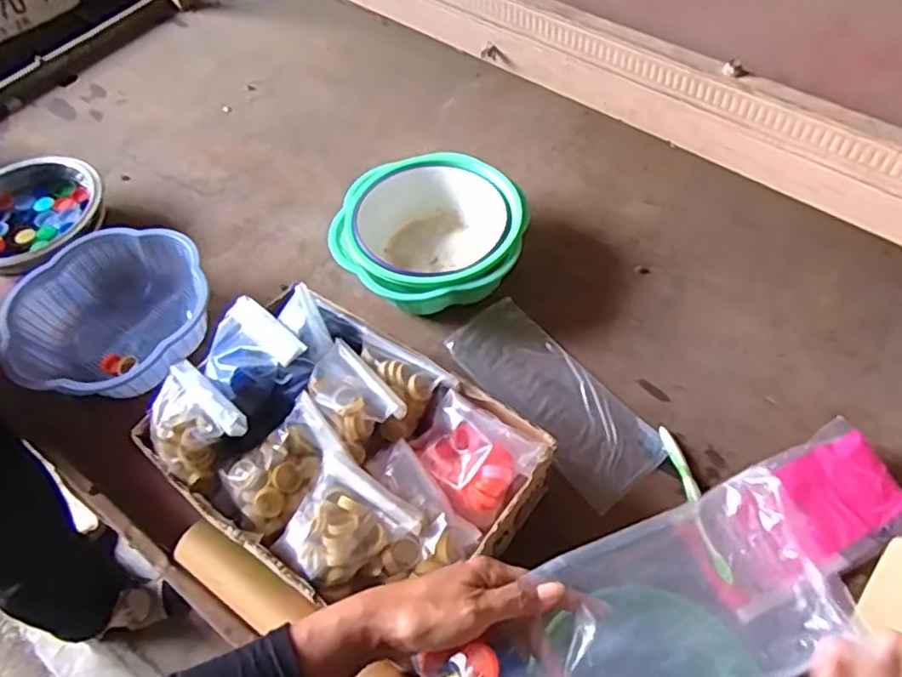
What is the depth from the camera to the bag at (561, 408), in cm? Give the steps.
Opposite edges: (477, 313), (639, 481)
Real size across the view ~ 29.3 cm
Size in pixels = sqrt((639 - 477)**2 + (481 - 313)**2) = 233 px
Focal length ~ 650 px
Depth = focal length * real size / size in pixels = 650 * 29.3 / 233 = 81.7 cm
